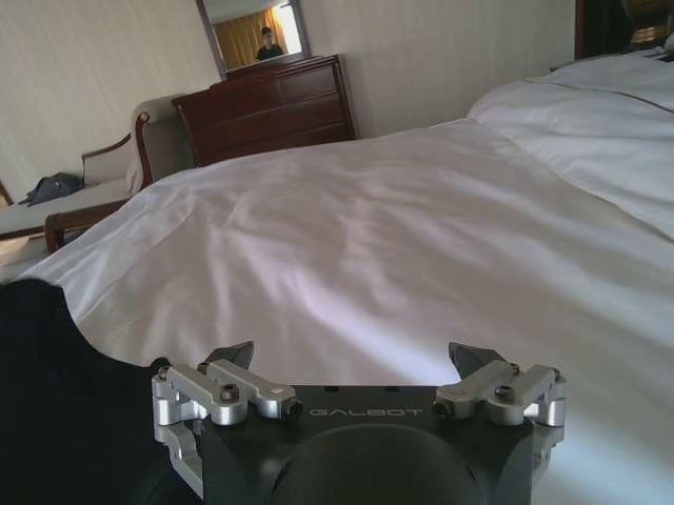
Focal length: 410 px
Q1. How far off is the spot at pixel column 95, row 54 from whoever took this picture?
a: 6.50 m
b: 3.14 m
c: 27.89 m
d: 13.47 m
A1. b

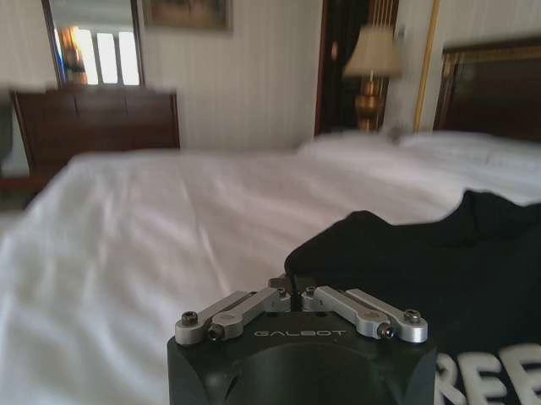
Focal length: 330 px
Q2. How far off is the spot at pixel column 275, row 29 from whoever took this picture?
a: 5.62 m
b: 3.33 m
c: 1.17 m
d: 1.97 m
A2. b

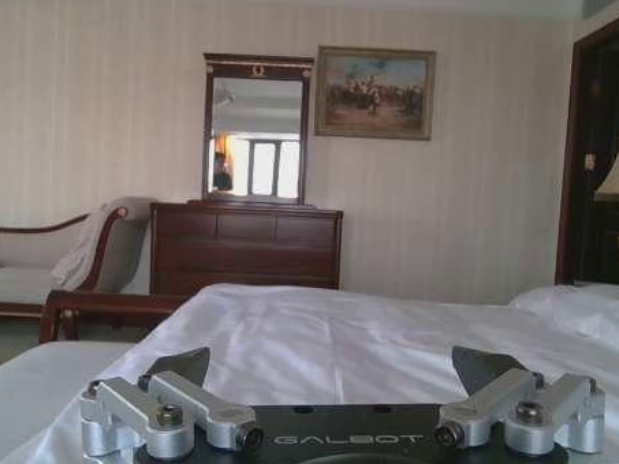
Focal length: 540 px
Q3. How far off is the spot at pixel column 194, row 85 from whoever took this picture?
a: 0.99 m
b: 0.51 m
c: 1.90 m
d: 3.66 m
A3. d

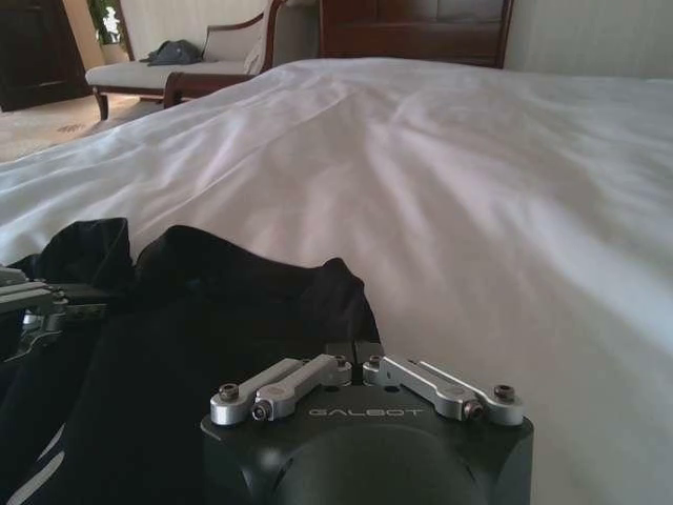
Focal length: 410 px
Q4. How far off is the black cloth at column 210, row 316 from whoever took this picture?
a: 0.26 m
b: 0.16 m
A4. a

